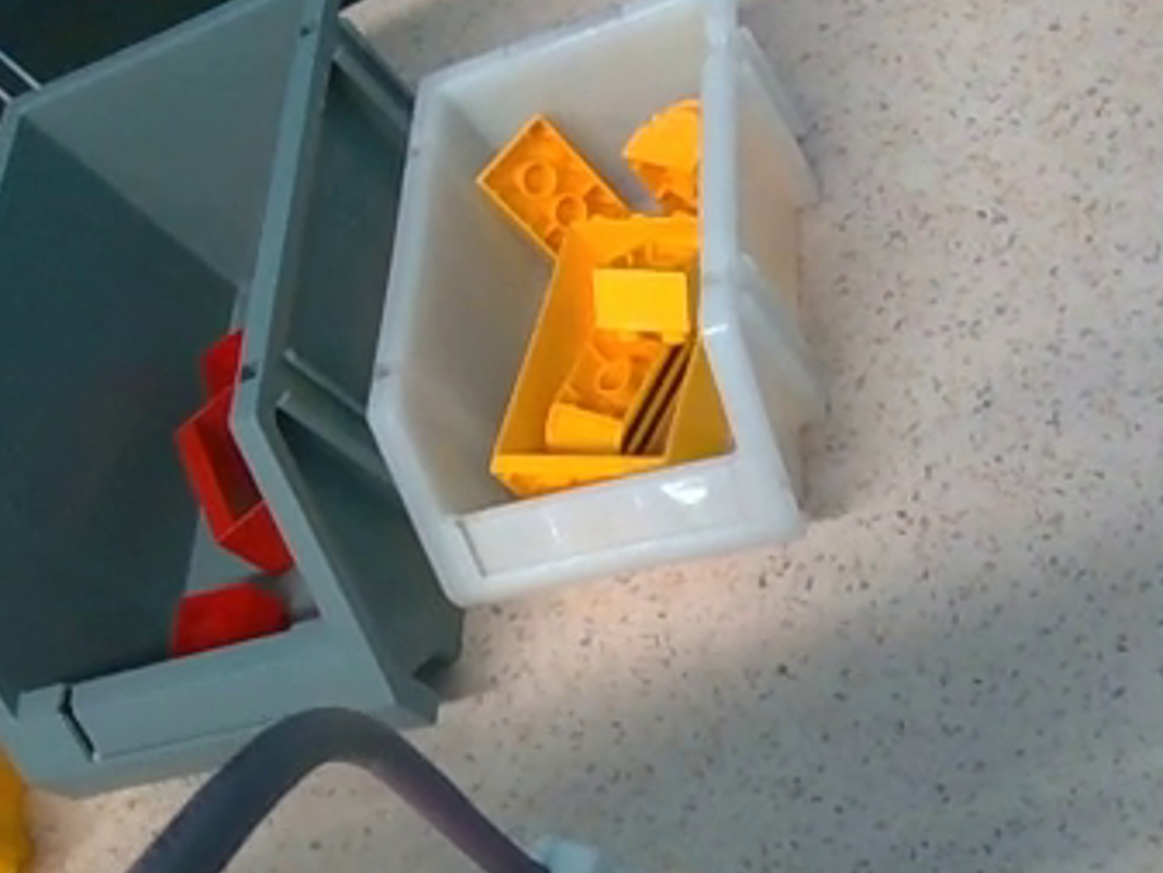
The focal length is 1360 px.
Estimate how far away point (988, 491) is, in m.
0.400
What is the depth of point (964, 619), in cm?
38.6
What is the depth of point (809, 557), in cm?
41.6
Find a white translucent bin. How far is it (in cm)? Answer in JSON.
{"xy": [471, 281], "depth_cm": 45.1}
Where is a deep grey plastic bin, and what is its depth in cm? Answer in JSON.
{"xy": [188, 191], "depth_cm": 52.7}
